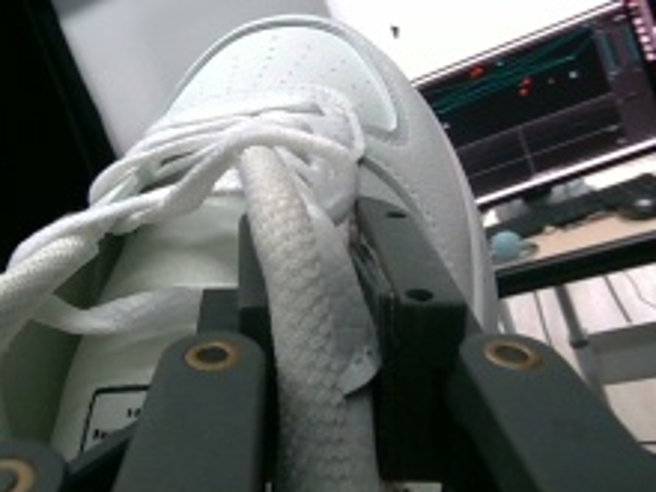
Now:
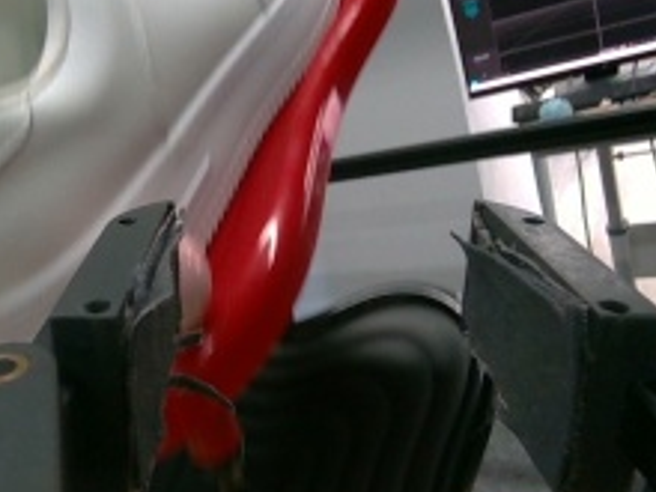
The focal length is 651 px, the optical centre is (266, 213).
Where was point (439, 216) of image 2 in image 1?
hidden
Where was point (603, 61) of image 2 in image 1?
[538, 184]
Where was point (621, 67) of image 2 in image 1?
[554, 187]
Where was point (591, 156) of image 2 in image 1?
hidden
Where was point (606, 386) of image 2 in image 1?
on the gripper
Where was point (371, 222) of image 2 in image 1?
hidden
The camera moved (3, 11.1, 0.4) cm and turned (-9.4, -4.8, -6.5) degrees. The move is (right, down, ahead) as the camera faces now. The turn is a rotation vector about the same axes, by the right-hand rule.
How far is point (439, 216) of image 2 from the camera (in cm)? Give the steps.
In image 1: hidden, so can't triangulate
Estimated depth ≈ 173.5 cm
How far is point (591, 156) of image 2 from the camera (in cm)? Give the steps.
In image 1: hidden, so can't triangulate
Estimated depth ≈ 158.9 cm
